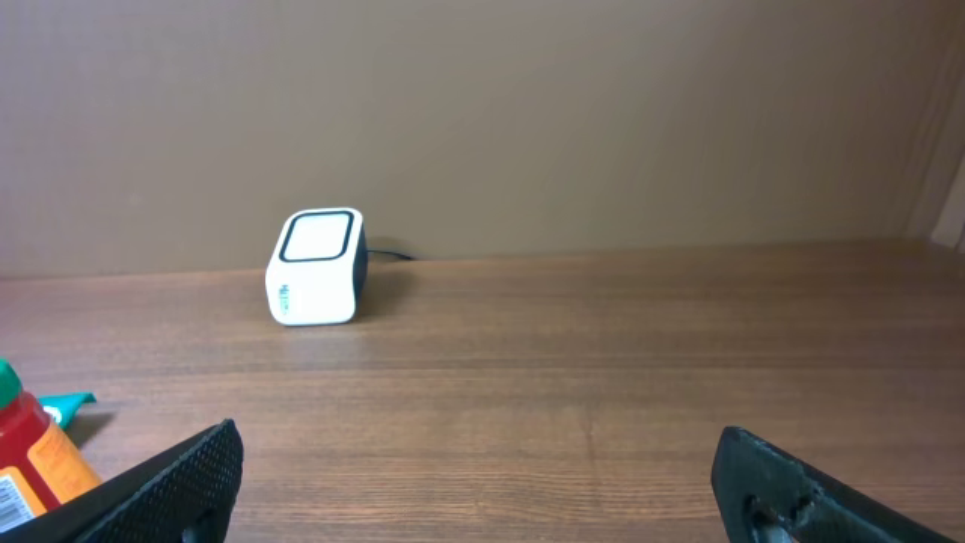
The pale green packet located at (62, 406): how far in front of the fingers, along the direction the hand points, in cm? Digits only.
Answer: 22.3
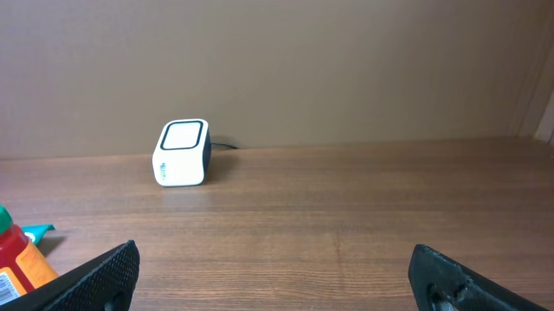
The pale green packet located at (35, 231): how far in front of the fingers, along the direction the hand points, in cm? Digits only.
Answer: 22.4
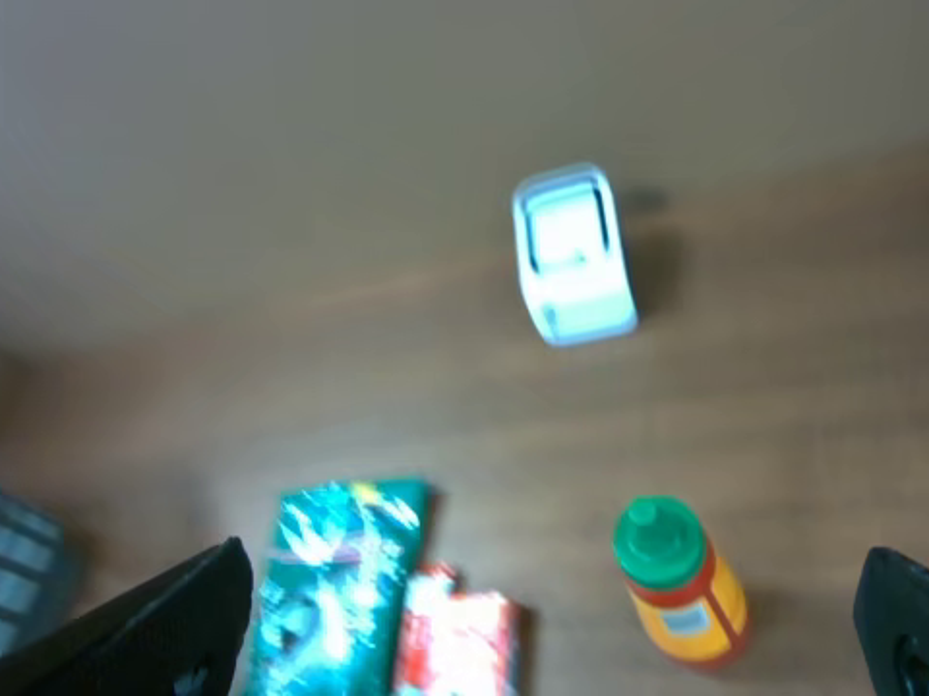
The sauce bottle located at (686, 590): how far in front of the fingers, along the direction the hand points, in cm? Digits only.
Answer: 14.1
